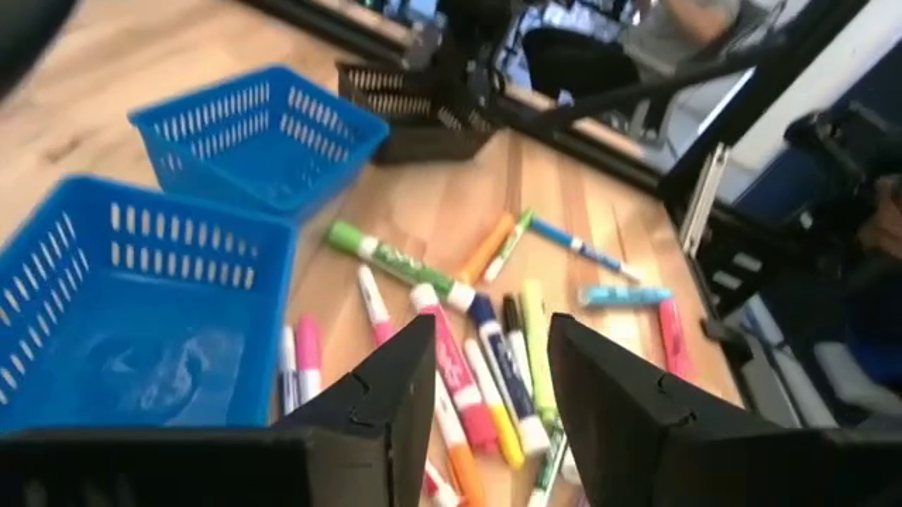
Taken left-right from the claw, the markers at x=454, y=358 are located 1.0 centimetres to the left.
In the gripper's frame, the markers at x=454, y=358 sits relative to its pointing line, up or down, at 11.1 centimetres down.
The forward distance from the fingertips along the tool axis to the markers at x=454, y=358 is 16.6 centimetres.
